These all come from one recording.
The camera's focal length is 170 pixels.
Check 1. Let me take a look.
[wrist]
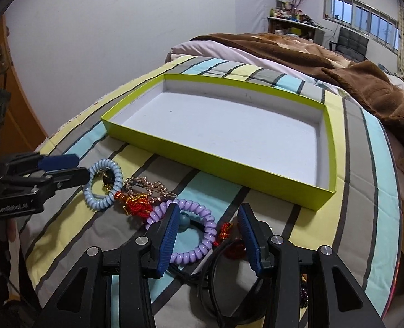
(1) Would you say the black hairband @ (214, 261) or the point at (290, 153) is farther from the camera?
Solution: the point at (290, 153)
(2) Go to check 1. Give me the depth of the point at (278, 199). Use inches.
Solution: 5.6in
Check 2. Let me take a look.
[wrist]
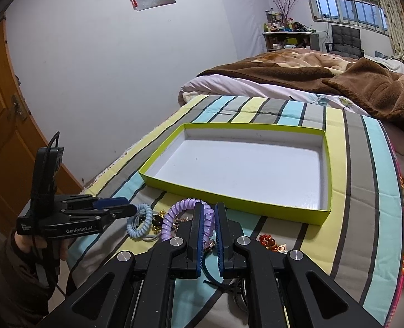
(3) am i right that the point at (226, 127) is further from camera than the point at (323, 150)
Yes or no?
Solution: yes
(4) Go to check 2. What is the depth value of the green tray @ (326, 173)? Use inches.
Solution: 7.0in
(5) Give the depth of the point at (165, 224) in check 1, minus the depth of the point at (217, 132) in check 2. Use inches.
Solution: -9.3in
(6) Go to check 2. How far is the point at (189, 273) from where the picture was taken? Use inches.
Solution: 2.4in
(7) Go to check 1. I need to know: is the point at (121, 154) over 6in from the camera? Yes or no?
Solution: yes
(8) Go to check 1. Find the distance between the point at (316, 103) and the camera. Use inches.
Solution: 7.4in
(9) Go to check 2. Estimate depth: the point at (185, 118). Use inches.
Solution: 17.9in
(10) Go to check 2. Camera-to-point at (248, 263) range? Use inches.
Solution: 2.3in
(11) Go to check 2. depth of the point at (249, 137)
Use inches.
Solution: 11.7in
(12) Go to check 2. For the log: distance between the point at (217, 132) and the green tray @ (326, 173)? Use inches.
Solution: 8.4in
